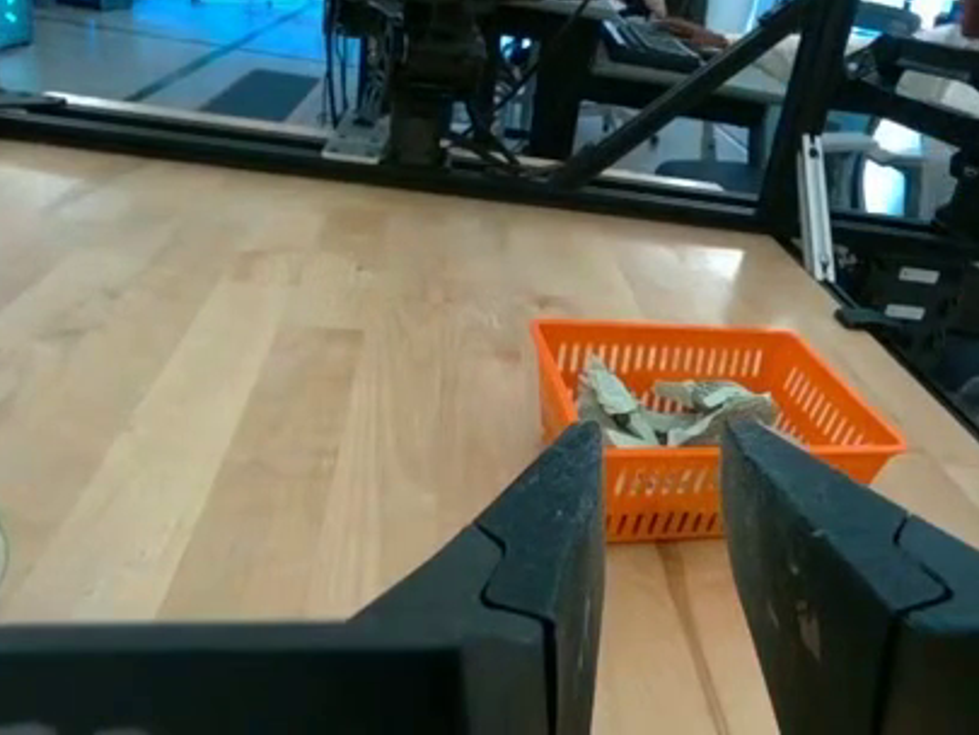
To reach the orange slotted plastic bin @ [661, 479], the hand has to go right.
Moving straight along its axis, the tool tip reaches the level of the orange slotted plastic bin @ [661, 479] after 17.7cm.
